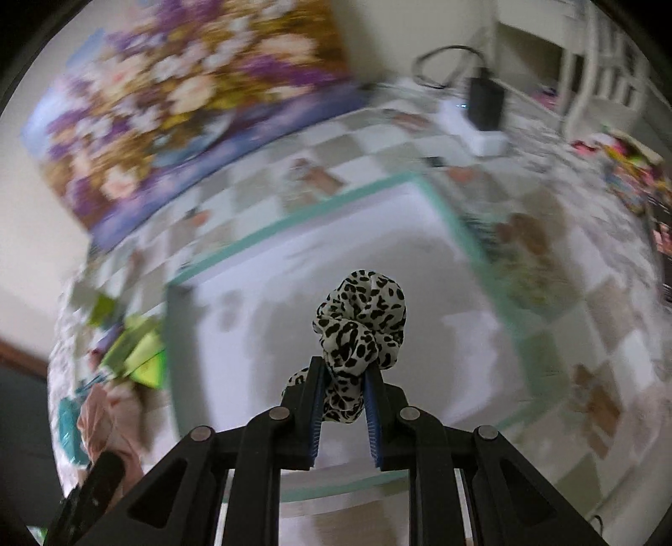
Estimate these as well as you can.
How far away from the viewer does the black-and-white leopard scrunchie at pixel (361, 324) sit (metres)? Number only. -> 0.116
Determine whether the spot at (371, 279) is positioned farther from the camera than the spot at (179, 178). Yes or no? -> no
What's the z-distance of the spot at (502, 223) from the camera (metres)? Number only. -> 0.221
What is the depth value of the spot at (214, 285) (metres)? Number only. -> 0.262
